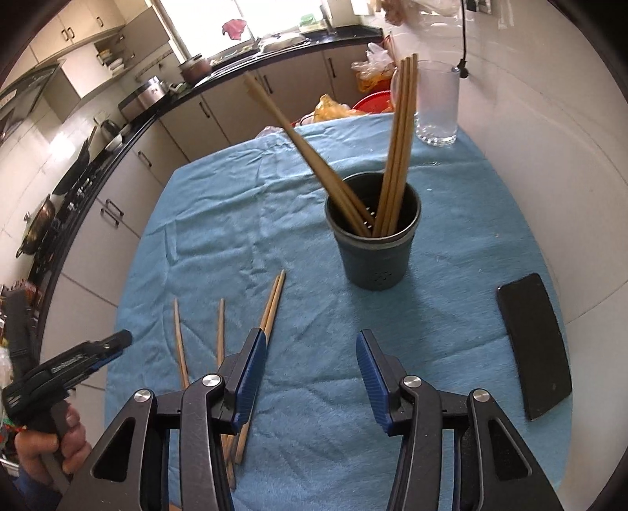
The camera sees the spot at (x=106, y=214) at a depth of 0.801 meters.
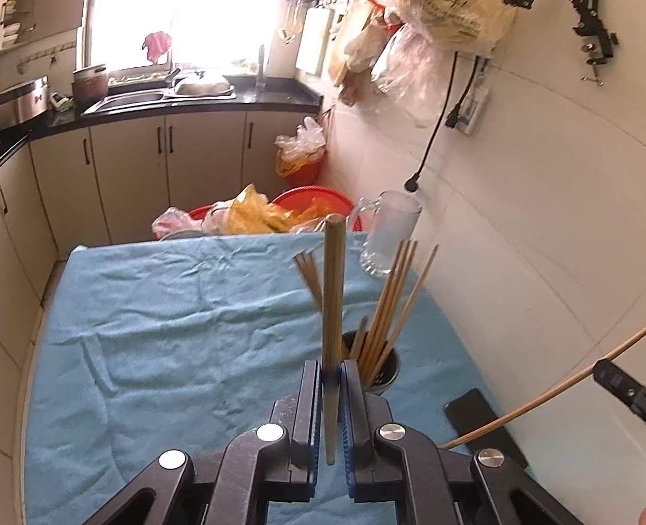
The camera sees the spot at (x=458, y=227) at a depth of 0.663 meters.
